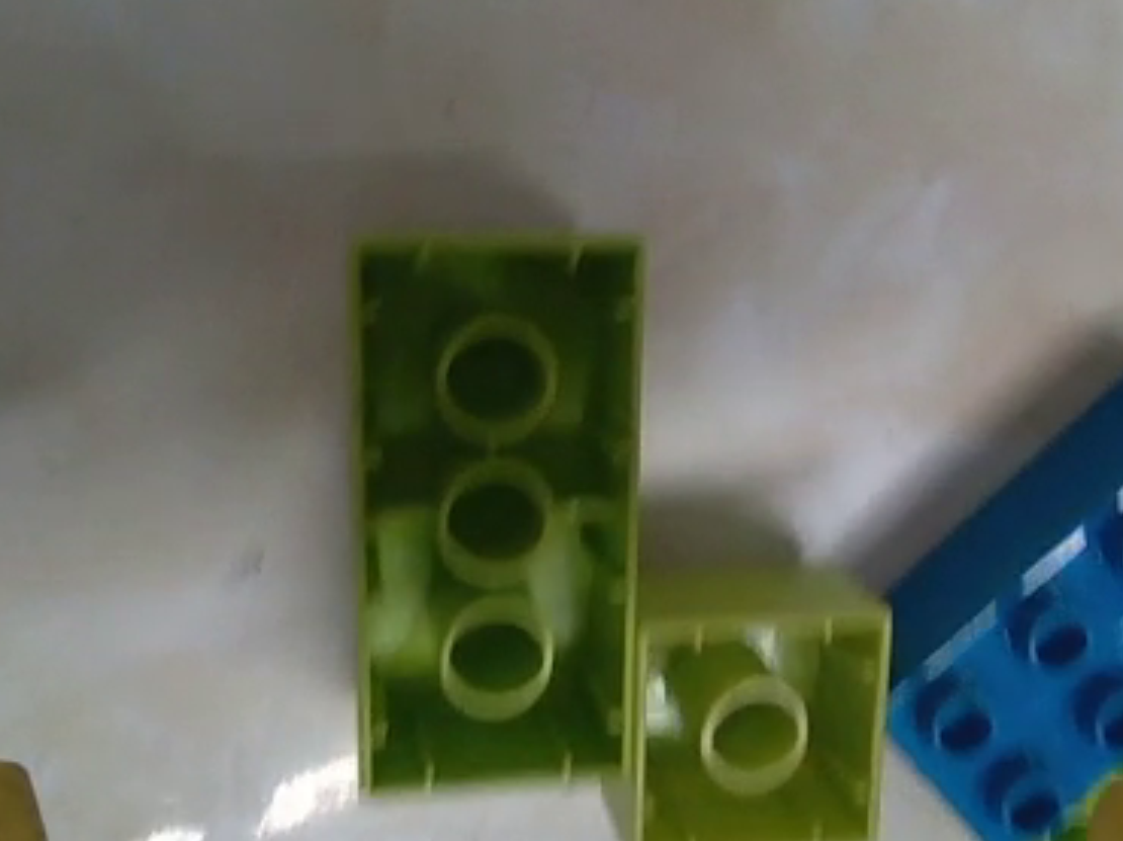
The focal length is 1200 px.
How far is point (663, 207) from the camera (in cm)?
15.2
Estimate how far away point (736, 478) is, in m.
0.160
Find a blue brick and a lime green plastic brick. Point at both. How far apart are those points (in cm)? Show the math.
Blue brick: at (1106, 590), depth ≈ 15.2 cm
Lime green plastic brick: at (499, 341), depth ≈ 13.1 cm
Difference across the image ≈ 8.3 cm
Depth difference = 15.2 - 13.1 = 2.1 cm
Straight-line distance = √(difference across the image² + depth difference²) = √(8.3² + 2.1²) = 8.6 cm
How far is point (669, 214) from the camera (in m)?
0.152
